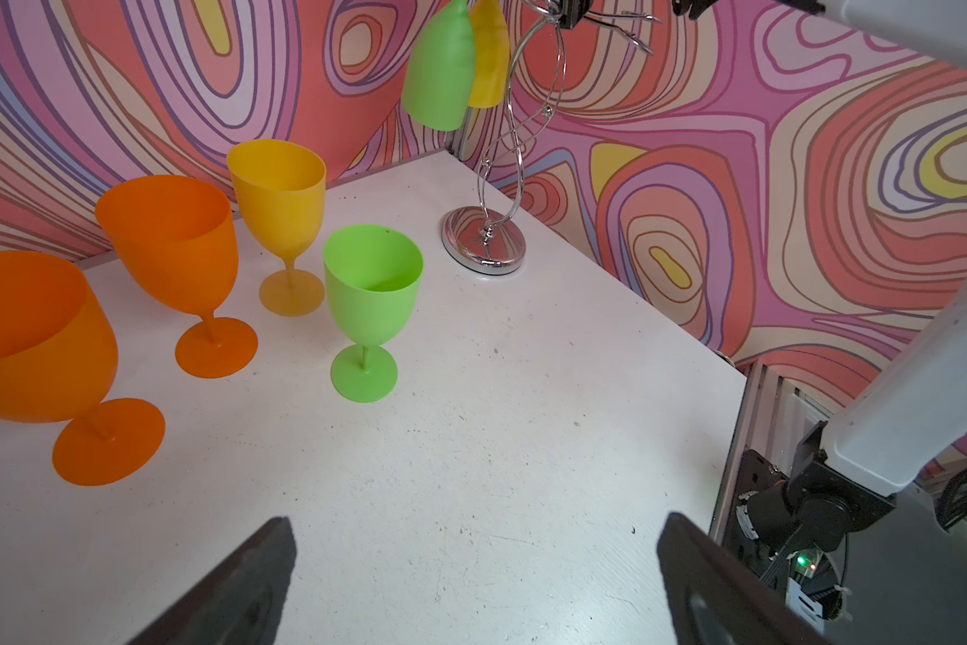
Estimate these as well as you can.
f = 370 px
### If the gripper sweeps from the far left of the camera view to the far right, does it pass the yellow goblet at [276, 172] before or after passing its current position?
Options: before | after
before

### To centre the orange goblet at [164, 218] in the frame, would a left or right pan of the camera help?
Options: right | left
left

### Does the orange goblet at [164, 218] fall inside the left half of the frame?
Options: no | yes
yes

